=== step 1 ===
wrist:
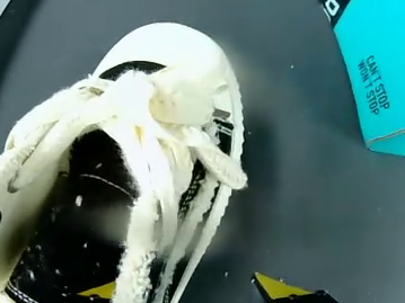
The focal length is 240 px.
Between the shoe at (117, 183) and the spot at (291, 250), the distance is 121 millimetres.
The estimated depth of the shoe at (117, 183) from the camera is 90 millimetres.
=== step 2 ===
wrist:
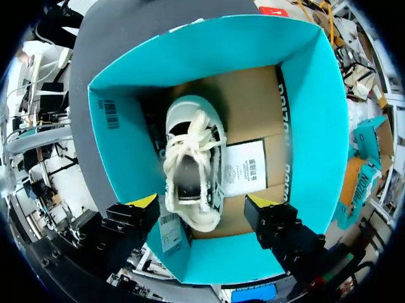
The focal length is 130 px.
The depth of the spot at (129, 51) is 84 millimetres.
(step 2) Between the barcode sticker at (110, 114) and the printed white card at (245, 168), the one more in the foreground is the barcode sticker.
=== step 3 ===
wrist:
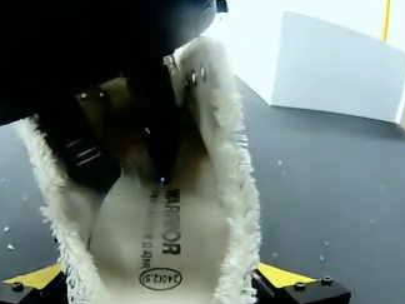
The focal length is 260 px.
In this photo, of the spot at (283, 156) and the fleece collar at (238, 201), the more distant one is the spot at (283, 156).
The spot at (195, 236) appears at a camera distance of 113 millimetres.
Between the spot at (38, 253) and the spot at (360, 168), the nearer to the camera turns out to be the spot at (38, 253).
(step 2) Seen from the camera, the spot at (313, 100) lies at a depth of 124 millimetres.
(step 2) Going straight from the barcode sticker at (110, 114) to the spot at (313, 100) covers 275 millimetres.
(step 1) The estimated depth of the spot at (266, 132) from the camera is 161 millimetres.
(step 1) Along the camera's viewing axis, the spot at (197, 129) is 87 millimetres out.
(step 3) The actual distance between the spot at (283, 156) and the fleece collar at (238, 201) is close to 162 millimetres.
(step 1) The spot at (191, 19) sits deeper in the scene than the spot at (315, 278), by 46 millimetres.
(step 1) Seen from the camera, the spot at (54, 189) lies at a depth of 86 millimetres.
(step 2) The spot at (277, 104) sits 219 millimetres from the camera.
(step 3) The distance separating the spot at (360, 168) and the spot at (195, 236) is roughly 215 millimetres.
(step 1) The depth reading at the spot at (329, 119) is 167 millimetres.
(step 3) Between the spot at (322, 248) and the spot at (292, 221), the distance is 29 millimetres.
